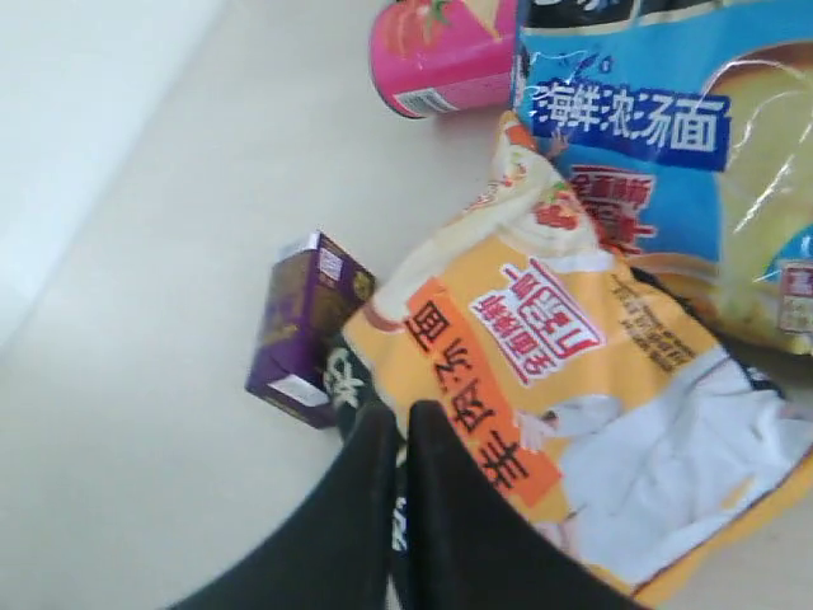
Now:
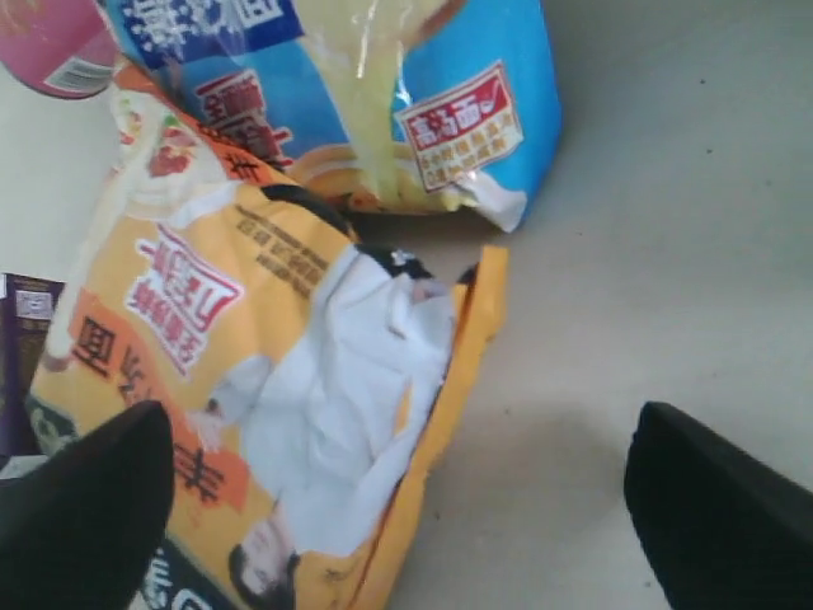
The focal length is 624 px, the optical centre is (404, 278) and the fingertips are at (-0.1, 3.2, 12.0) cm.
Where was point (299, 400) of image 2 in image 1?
[642, 446]
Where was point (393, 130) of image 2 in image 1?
[768, 270]
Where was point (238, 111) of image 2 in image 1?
[605, 196]
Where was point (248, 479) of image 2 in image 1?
[553, 485]
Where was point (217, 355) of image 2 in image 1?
[571, 380]
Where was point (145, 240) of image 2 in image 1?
[512, 266]
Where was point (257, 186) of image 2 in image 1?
[626, 265]
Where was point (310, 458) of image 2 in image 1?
[631, 494]
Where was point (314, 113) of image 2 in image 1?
[692, 228]
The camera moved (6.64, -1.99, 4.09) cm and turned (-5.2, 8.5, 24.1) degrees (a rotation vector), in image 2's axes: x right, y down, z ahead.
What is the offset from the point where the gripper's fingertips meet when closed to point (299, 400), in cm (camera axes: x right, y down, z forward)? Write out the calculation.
Match in image 1: (642, 446)
Lens distortion: small
Corrected for the turn = (642, 446) rotated by (5.2, -8.5, -24.1) degrees = (574, 296)
Parallax in x = 574 - 299 = 275 px
Pixels from centre = 574 - 404 = 170 px
Depth = (focal length · move right - pixels from centre · move ahead) / parallax = (624 · 6.64 - 170 · 4.09) / 275 = (4143.36 - 695.3) / 275 = 3448.06 / 275 = 12.5 cm
Right of the camera = (x - centre x) · depth / focal length = (299 - 404) · 12.5 / 624 = -2.1 cm
Down from the camera = (y - centre y) · depth / focal length = (400 - 278) · 12.5 / 624 = 2.4 cm
From the fingertips = (right, down, depth) - fingertips = (-2.1, 2.4, 12.5) - (-0.1, 3.2, 12.0) = (-2.0, -0.8, 0.5) cm
Is that point where the fingertips would close? maybe
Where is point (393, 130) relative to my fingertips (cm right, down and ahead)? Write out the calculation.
Match in image 1: (768, 270)
Lens distortion: small
Corrected for the turn = (768, 270) rotated by (5.2, -8.5, -24.1) degrees = (616, 95)
Parallax in x = 616 - 393 = 223 px
Pixels from centre = 616 - 404 = 212 px
Depth = (focal length · move right - pixels from centre · move ahead) / parallax = (624 · 6.64 - 212 · 4.09) / 223 = (4143.36 - 867.08) / 223 = 3276.28 / 223 = 14.7 cm
Right of the camera = (x - centre x) · depth / focal length = (393 - 404) · 14.7 / 624 = -0.3 cm
Down from the camera = (y - centre y) · depth / focal length = (130 - 278) · 14.7 / 624 = -3.5 cm
From the fingertips = (right, down, depth) - fingertips = (-0.3, -3.5, 14.7) - (-0.1, 3.2, 12.0) = (-0.2, -6.7, 2.7) cm
Is that point where the fingertips would close? no
